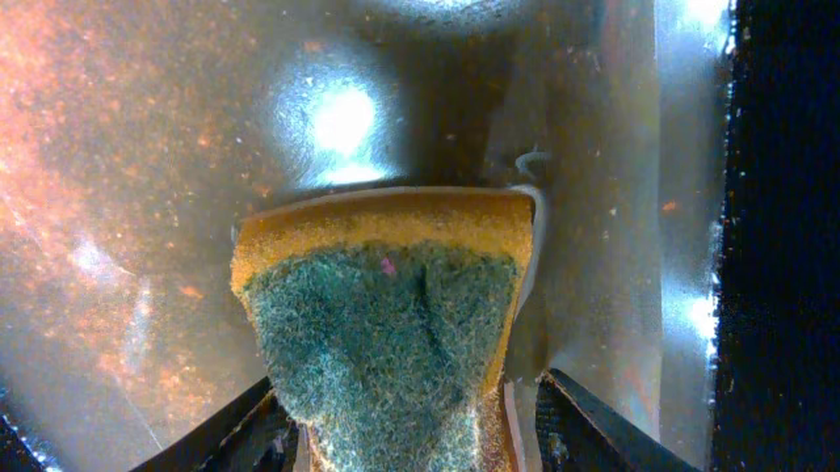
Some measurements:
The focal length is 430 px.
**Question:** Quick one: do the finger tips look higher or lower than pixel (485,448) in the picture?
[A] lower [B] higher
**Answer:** [B]

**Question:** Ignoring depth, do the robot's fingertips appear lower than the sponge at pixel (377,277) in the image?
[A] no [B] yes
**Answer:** [B]

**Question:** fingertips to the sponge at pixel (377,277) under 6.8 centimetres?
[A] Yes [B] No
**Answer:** [A]

